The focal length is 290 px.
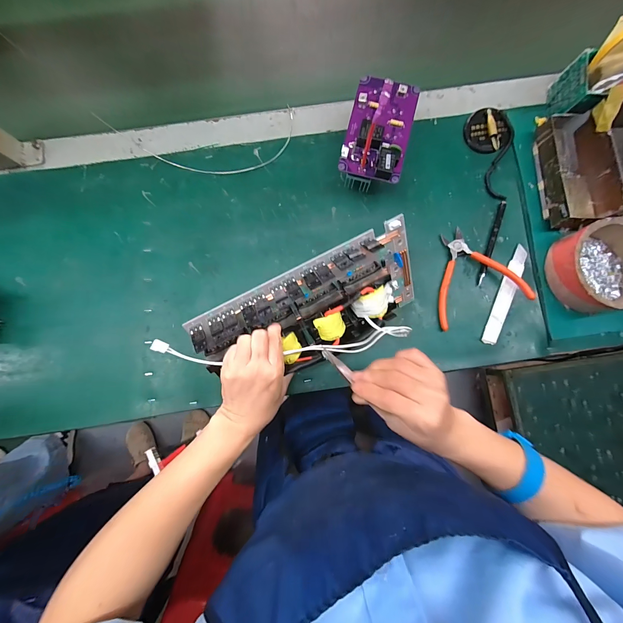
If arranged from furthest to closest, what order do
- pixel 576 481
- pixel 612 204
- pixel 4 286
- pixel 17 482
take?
pixel 17 482 → pixel 4 286 → pixel 612 204 → pixel 576 481

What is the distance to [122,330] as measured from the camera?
42.7 cm

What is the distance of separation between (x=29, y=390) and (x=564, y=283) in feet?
2.566

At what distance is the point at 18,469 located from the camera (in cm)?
89.5

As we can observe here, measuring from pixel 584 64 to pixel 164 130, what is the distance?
0.617 metres

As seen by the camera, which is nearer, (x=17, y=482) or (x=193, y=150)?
(x=193, y=150)

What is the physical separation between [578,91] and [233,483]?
1.276 meters

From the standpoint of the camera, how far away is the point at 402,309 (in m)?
0.431

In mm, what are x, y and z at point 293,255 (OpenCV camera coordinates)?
(-27, -85, 442)

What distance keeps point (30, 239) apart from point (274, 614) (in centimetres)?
56.3

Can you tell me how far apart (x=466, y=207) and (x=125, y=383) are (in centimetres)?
57.6

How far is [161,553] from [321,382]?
0.248m

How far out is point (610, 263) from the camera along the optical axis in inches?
16.97

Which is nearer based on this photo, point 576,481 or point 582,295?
point 576,481

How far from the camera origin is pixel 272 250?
443mm

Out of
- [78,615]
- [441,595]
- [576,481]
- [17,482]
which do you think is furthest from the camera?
[17,482]

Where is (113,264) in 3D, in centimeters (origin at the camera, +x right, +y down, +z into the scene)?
(-29.9, -7.1, 43.5)

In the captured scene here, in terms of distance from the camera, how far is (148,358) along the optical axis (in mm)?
418

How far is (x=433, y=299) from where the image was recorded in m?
0.433

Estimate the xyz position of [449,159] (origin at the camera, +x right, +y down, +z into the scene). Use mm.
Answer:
(219, -241, 457)

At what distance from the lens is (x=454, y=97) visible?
46.3 cm

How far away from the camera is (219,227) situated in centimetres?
44.1
